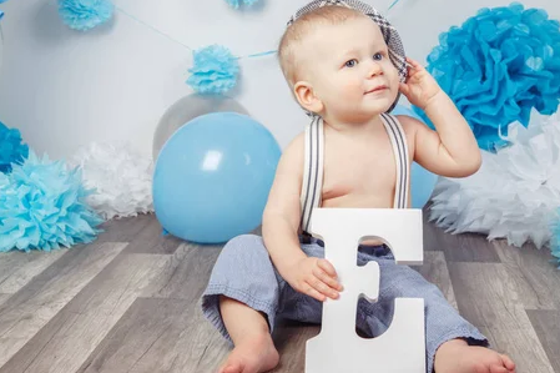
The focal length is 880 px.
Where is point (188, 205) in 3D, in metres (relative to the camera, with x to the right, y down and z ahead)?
(-0.22, 0.04, 2.09)

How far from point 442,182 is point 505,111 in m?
0.26

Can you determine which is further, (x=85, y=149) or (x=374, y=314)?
(x=85, y=149)

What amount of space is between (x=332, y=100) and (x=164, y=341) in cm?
51

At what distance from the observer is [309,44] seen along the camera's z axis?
1477 millimetres

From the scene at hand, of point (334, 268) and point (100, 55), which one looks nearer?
point (334, 268)

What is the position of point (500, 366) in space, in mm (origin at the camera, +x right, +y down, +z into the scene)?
(301, 245, 1198)

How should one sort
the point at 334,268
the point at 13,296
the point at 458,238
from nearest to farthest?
1. the point at 334,268
2. the point at 13,296
3. the point at 458,238

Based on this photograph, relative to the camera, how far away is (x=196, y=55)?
2654mm

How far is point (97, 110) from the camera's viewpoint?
283 cm

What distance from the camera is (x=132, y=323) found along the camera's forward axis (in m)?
1.62

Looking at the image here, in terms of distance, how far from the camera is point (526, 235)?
2129 mm

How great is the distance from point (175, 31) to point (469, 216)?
1111 millimetres

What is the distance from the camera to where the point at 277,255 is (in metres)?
1.46

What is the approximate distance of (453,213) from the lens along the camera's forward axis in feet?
7.60

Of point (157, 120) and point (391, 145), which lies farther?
point (157, 120)

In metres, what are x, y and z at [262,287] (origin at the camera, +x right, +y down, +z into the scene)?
(-0.03, 0.17, 1.47)

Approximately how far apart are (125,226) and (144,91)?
0.57 metres

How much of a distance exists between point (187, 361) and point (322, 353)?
0.78 feet

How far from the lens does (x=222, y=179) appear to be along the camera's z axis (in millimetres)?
2063

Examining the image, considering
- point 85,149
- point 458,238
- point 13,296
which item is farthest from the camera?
point 85,149

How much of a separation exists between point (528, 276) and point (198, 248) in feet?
2.56

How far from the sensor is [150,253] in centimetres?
212
